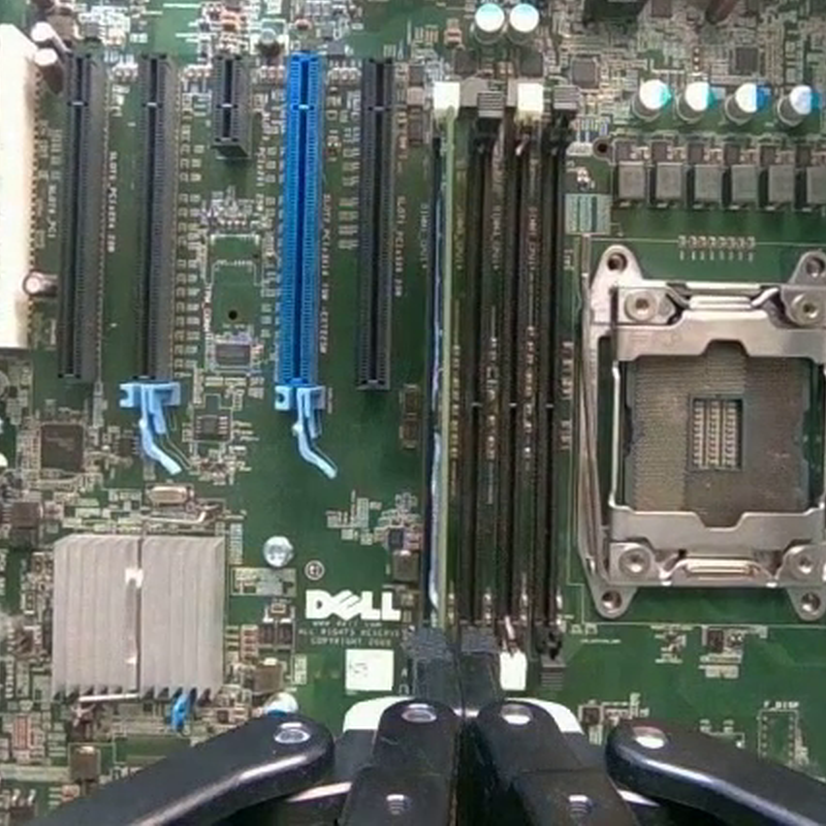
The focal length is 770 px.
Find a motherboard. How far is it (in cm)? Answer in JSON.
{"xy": [520, 282], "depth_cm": 21.2}
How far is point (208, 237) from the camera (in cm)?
21.5
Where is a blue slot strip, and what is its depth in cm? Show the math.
Pixel: (301, 394)
Edges: (291, 55), (307, 460)
Span in pixels = sqrt((307 - 291)^2 + (460 - 55)^2) = 405 px
Real span ≈ 10.9 cm
Depth = focal length * real span / span in pixels = 770 * 10.9 / 405 = 20.7 cm
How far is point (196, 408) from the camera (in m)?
0.21
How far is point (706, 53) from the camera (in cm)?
21.5
